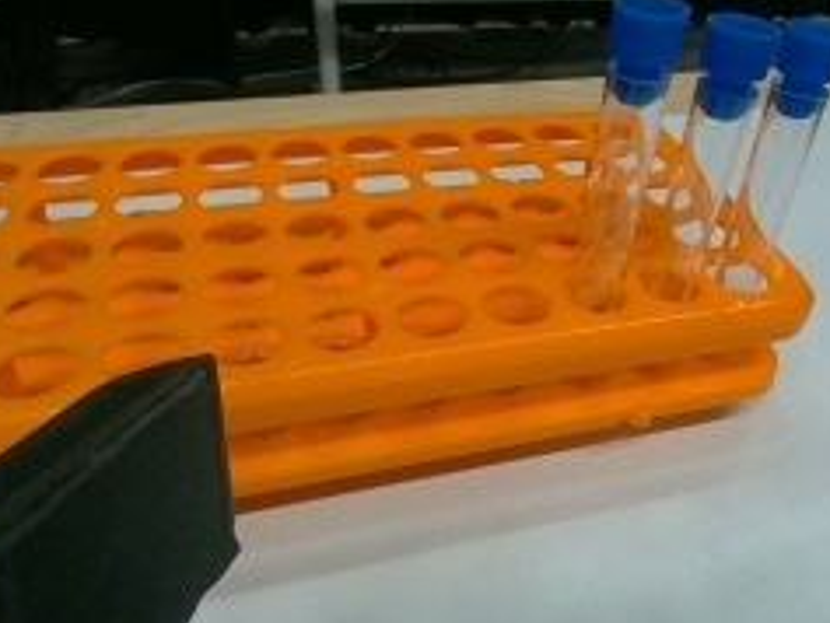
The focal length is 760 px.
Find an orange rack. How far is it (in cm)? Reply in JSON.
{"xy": [344, 257], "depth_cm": 20.8}
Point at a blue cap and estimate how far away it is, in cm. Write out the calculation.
Pixel: (744, 36)
Edges: (740, 15), (740, 113)
Size in the image = 113 - 15 = 98 px
Physical size: about 2.1 cm
Depth = focal length * physical size / size in the image = 760 * 2.1 / 98 = 16.3 cm
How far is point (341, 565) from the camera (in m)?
0.192
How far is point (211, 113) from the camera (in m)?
0.403
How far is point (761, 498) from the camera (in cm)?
22.1
